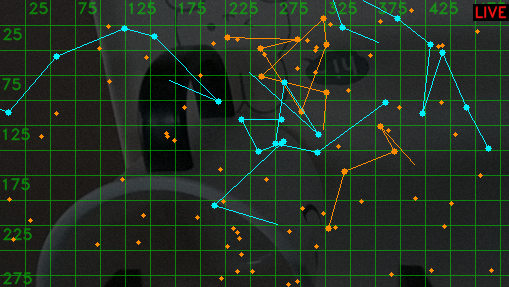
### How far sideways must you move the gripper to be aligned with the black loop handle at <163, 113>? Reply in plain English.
About 36 millimeters to the left.

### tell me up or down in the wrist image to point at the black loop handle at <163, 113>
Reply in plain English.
Go up to aim at the black loop handle at <163, 113>.

